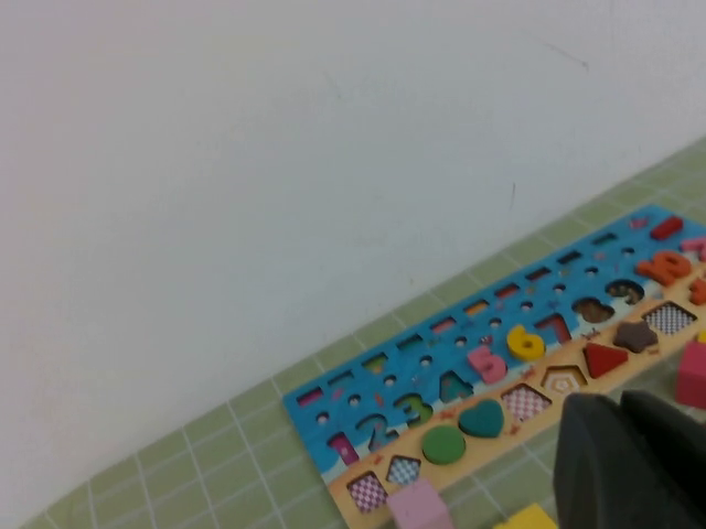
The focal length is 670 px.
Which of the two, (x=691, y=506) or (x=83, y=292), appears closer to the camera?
(x=691, y=506)

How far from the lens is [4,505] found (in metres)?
0.618

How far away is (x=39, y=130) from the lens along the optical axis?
0.494 metres

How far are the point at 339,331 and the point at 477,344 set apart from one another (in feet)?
0.501

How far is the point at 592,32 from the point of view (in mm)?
686

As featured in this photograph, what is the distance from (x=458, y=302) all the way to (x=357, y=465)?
21.1 centimetres

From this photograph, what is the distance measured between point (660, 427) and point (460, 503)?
44.4 cm

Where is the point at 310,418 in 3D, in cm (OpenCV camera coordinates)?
(-4.1, 13.6, 61.6)

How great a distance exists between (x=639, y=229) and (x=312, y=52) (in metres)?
0.391

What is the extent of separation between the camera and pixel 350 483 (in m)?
0.548

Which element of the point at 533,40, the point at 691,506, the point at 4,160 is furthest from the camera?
the point at 533,40

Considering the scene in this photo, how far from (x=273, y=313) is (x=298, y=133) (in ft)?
0.592

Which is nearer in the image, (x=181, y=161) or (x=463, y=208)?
(x=181, y=161)

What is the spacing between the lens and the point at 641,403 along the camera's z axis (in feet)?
0.352

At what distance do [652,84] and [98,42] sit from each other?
0.583 metres

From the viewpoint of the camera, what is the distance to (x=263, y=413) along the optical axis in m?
0.651

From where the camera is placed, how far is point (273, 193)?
601mm

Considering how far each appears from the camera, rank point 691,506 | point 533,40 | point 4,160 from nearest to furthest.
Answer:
point 691,506 → point 4,160 → point 533,40

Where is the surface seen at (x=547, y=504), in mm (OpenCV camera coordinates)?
(141, 171, 495)

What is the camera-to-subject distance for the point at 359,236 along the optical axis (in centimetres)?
66.4

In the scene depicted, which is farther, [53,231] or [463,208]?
[463,208]

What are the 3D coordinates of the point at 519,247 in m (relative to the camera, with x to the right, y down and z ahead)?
(0.183, -0.026, 0.754)

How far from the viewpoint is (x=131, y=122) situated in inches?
20.49
